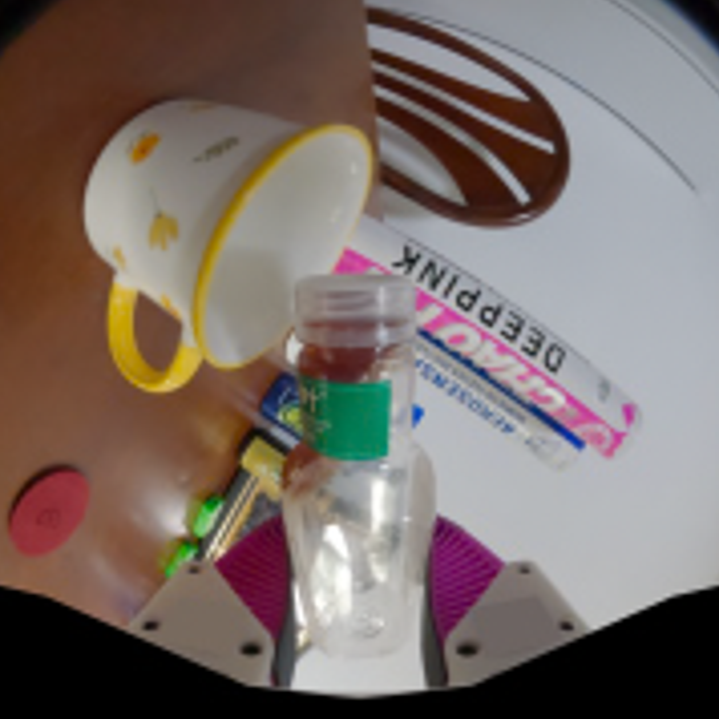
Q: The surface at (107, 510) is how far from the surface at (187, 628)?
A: about 25.9 centimeters
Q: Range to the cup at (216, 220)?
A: about 8.0 centimeters
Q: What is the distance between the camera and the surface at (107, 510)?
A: about 22.9 centimeters
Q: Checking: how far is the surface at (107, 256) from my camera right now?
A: about 10.4 centimeters
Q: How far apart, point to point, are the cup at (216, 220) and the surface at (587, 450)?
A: about 77.8 centimeters
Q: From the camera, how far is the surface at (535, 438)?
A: about 35.7 centimeters
